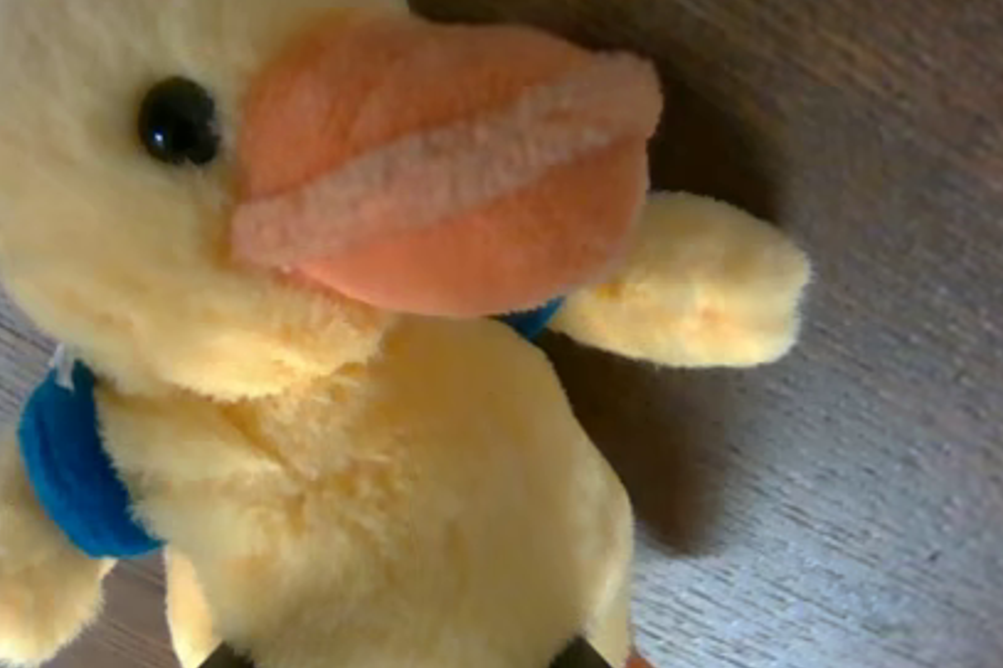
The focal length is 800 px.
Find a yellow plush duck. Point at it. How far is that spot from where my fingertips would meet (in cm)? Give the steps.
Where the fingertips would meet: at (403, 658), depth ~ 9.5 cm
Yellow plush duck: at (287, 176), depth ~ 7.2 cm
Ahead = object depth - fingertip depth = 7.2 - 9.5 = -2.3 cm
Right of the fingertips ~ -1.0 cm
Down from the fingertips ~ -5.2 cm
Straight-line distance = sqrt(ahead**2 + right**2 + down**2) = sqrt((-2.3)**2 + (-1.0)**2 + (-5.2)**2) = 5.8 cm
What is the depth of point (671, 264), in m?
0.097
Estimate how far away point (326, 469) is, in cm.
8.1
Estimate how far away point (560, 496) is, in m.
0.087
